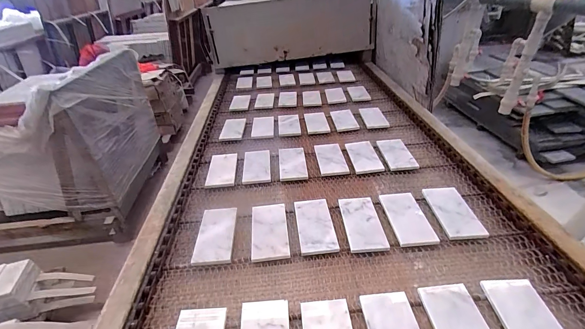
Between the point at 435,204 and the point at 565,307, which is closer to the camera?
the point at 565,307

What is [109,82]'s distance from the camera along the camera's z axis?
1.629 meters

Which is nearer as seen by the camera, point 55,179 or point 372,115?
point 372,115

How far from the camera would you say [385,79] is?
5.569 feet

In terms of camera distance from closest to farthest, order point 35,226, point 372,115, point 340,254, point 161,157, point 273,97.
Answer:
point 340,254 → point 372,115 → point 273,97 → point 35,226 → point 161,157

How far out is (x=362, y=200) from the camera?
2.337ft

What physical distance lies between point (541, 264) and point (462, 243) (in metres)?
0.135

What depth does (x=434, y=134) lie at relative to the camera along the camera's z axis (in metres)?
1.003

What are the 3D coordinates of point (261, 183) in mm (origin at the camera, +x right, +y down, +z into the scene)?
(-84, 54, 807)

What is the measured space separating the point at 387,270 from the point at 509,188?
43.1 centimetres

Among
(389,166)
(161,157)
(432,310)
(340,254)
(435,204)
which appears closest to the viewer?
(432,310)

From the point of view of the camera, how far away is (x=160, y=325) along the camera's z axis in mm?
501

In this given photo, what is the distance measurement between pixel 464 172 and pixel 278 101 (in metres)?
0.805

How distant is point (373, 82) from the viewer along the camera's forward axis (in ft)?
5.060

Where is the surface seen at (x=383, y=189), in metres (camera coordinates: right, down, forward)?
(0.243, 0.066, 0.781)

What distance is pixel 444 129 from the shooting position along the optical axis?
1.040 metres

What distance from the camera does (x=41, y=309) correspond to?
44.76 inches

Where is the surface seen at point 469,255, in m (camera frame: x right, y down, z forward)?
(0.362, 0.186, 0.597)

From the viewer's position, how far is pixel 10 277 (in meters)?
1.111

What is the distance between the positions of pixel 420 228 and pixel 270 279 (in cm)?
32.9

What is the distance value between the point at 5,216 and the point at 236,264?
1.919m

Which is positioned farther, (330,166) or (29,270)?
(29,270)

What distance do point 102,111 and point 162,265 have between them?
1.278m
